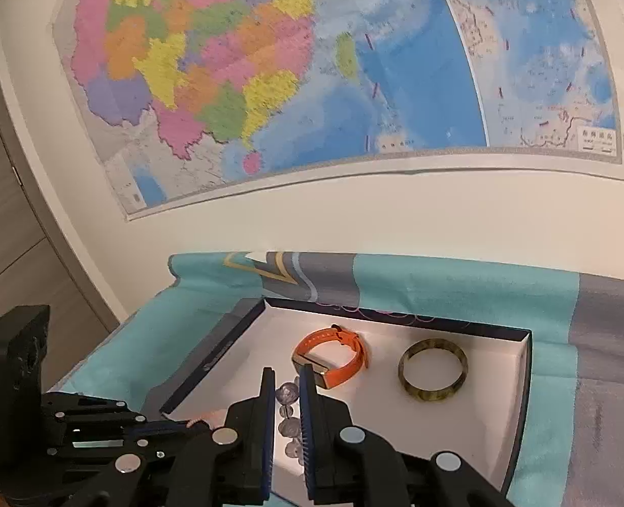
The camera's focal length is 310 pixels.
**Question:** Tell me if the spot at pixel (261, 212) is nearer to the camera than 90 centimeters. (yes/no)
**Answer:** Yes.

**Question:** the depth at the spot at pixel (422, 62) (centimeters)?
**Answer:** Around 22.2 centimeters.

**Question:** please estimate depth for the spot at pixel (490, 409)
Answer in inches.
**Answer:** Around 7.4 inches.

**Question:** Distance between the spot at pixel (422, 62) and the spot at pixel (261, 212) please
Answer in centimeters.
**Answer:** Around 29.0 centimeters.

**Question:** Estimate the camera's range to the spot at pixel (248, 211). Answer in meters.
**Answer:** Around 0.443 meters.

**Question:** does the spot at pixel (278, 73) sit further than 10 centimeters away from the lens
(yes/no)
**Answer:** Yes.

